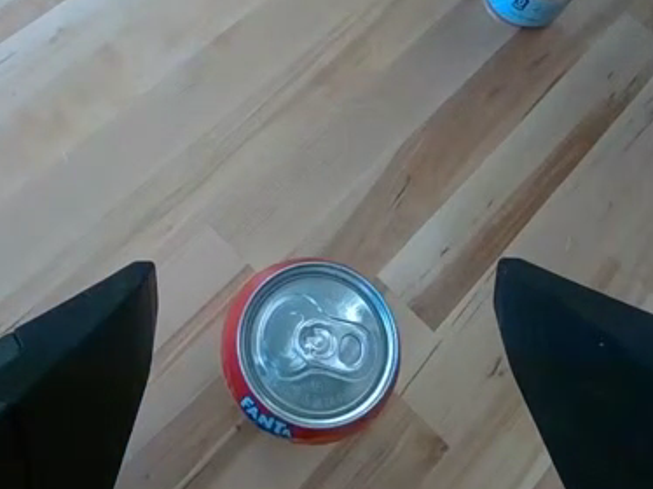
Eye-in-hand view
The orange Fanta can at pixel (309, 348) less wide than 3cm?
No

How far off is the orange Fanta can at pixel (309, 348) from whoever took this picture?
0.187m

